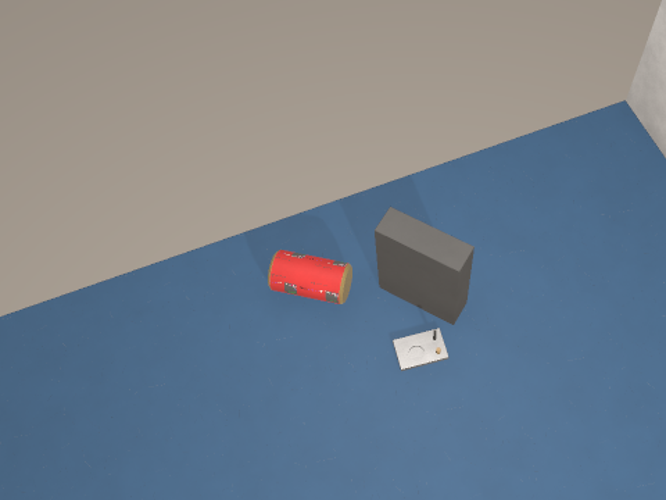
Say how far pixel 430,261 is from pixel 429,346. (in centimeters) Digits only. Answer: 17.5
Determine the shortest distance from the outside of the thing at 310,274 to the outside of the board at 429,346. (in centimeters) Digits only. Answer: 9.7
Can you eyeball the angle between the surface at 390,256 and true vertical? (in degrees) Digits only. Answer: 0
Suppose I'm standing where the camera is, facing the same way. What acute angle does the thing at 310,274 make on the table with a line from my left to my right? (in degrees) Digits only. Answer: 16
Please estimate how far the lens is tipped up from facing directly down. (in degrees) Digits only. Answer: 29
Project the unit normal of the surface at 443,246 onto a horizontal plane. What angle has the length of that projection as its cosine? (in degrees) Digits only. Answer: 90
